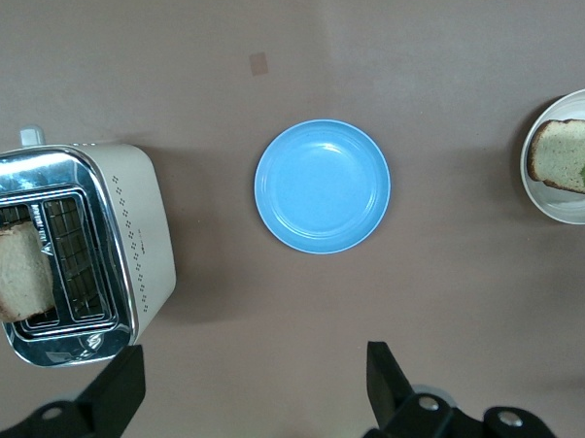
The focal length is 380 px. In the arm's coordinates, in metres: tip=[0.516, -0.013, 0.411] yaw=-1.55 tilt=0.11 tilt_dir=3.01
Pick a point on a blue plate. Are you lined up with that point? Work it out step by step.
Blue plate: pixel (323, 181)
Spot straight below the gripper: (279, 197)
Offset right in the picture ≈ 0.067 m
Offset up in the picture ≈ 0.024 m
Picture right, in the arm's axes = (cos(yaw), sin(yaw)) = (cos(-1.55), sin(-1.55)) = (0.021, -1.000)
Picture up, in the arm's axes = (-sin(yaw), cos(yaw)) = (1.000, 0.021)
Move = offset right × picture right + offset up × picture up = 0.067 × (0.021, -1.000) + 0.024 × (1.000, 0.021) = (0.025, -0.066) m
New position = tip + move = (0.516, -0.013) + (0.025, -0.066) = (0.541, -0.079) m
Distance to move = √(0.025² + (-0.066)²) = 0.071 m
Lined up (within 0.02 m)? 0.071 ≥ 0.02, so no
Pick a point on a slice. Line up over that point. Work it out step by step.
Slice: pixel (12, 273)
Spot straight below the gripper: (279, 197)
Offset right in the picture ≈ -0.273 m
Offset up in the picture ≈ -0.040 m
Picture right, in the arm's axes = (cos(yaw), sin(yaw)) = (cos(-1.55), sin(-1.55)) = (0.021, -1.000)
Picture up, in the arm's axes = (-sin(yaw), cos(yaw)) = (1.000, 0.021)
Move = offset right × picture right + offset up × picture up = -0.273 × (0.021, -1.000) + (-0.040) × (1.000, 0.021) = (-0.046, 0.272) m
New position = tip + move = (0.516, -0.013) + (-0.046, 0.272) = (0.470, 0.259) m
Distance to move = √((-0.046)² + 0.272²) = 0.276 m
Lined up before moving (within 0.02 m)? 0.276 ≥ 0.02, so no
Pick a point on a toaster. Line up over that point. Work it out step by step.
Toaster: pixel (89, 197)
Spot straight below the gripper: (279, 197)
Offset right in the picture ≈ -0.194 m
Offset up in the picture ≈ 0.033 m
Picture right, in the arm's axes = (cos(yaw), sin(yaw)) = (cos(-1.55), sin(-1.55)) = (0.021, -1.000)
Picture up, in the arm's axes = (-sin(yaw), cos(yaw)) = (1.000, 0.021)
Move = offset right × picture right + offset up × picture up = -0.194 × (0.021, -1.000) + 0.033 × (1.000, 0.021) = (0.029, 0.195) m
New position = tip + move = (0.516, -0.013) + (0.029, 0.195) = (0.545, 0.182) m
Distance to move = √(0.029² + 0.195²) = 0.197 m
Lined up before moving (within 0.02 m)? 0.197 ≥ 0.02, so no
